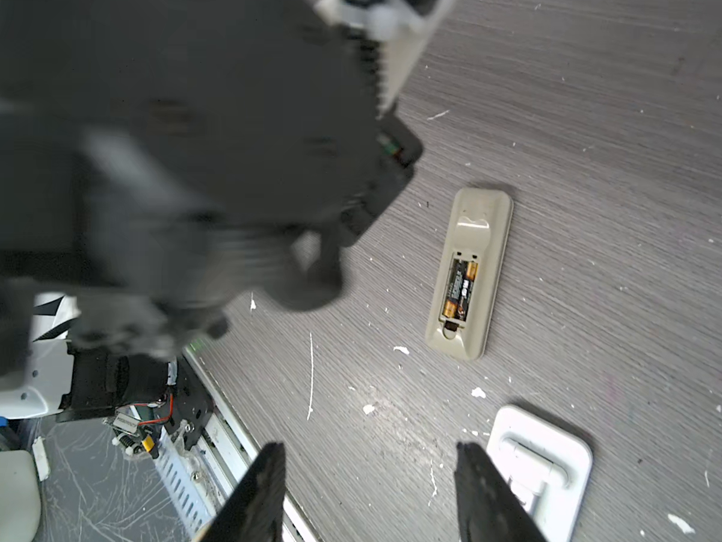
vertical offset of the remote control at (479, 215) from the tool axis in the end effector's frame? It's 54 mm down.
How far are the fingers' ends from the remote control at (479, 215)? Something like 266 mm.
